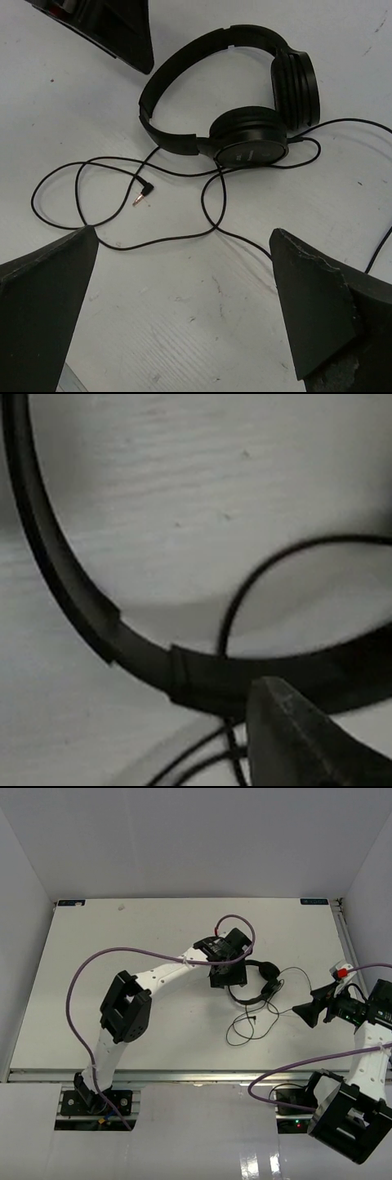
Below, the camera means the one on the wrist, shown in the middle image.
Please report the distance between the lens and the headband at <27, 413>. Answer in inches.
It's 7 in away.
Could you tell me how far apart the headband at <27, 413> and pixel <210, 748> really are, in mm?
Around 120 mm.
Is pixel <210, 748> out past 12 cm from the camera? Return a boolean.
True
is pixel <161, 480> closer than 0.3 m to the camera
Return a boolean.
True
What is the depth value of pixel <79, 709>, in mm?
Its depth is about 230 mm.
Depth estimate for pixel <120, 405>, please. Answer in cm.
That's 20 cm.
